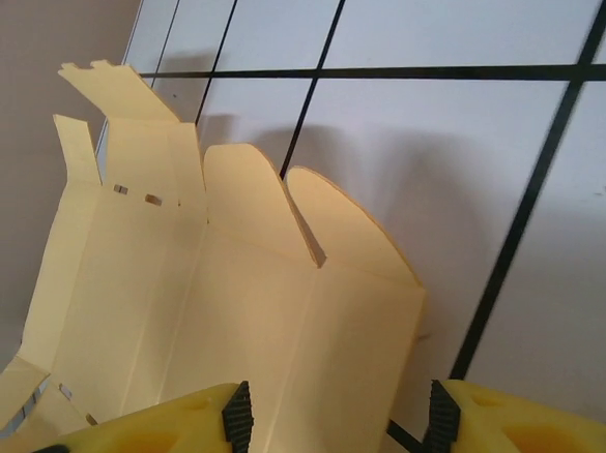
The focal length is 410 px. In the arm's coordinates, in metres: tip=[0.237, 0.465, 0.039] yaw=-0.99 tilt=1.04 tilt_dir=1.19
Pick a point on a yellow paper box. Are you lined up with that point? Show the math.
Yellow paper box: pixel (275, 295)
Going straight down, the gripper lands at: (370, 401)
Gap right in the picture ≈ -0.041 m
Gap up in the picture ≈ 0.034 m
Picture right, in the arm's axes = (cos(yaw), sin(yaw)) = (cos(-0.99), sin(-0.99)) = (0.549, -0.836)
Picture up, in the arm's axes = (-sin(yaw), cos(yaw)) = (0.836, 0.549)
Move = gap right * picture right + gap up * picture up = -0.041 * (0.549, -0.836) + 0.034 * (0.836, 0.549) = (0.006, 0.053) m
Target = tip + move = (0.237, 0.465) + (0.006, 0.053) = (0.243, 0.518) m
Distance to move = sqrt(0.006^2 + 0.053^2) = 0.053 m
Lined up (within 0.02 m)? 0.053 >= 0.02, so no
